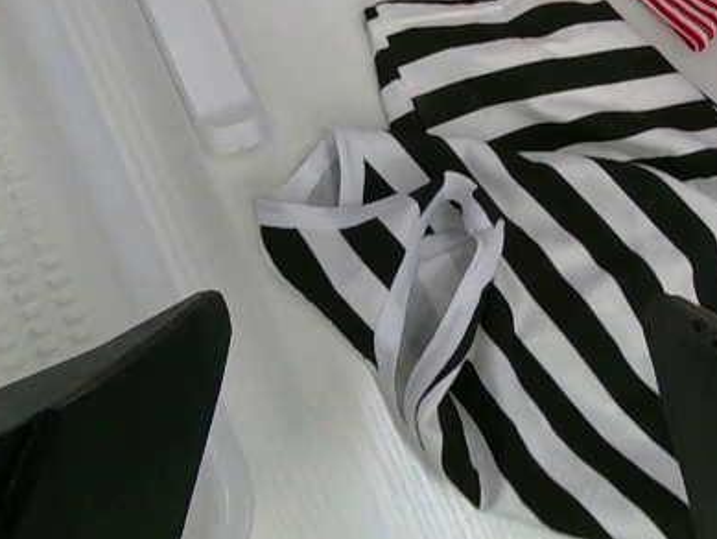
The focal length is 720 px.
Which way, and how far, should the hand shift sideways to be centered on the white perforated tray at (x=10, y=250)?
21.0 cm to the left
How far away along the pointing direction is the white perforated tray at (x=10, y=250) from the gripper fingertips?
12.6 cm
